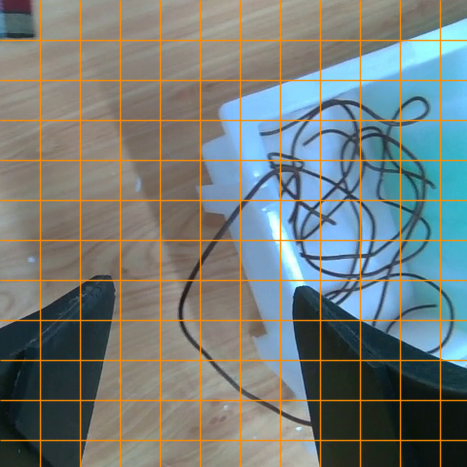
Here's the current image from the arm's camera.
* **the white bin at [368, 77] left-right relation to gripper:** right
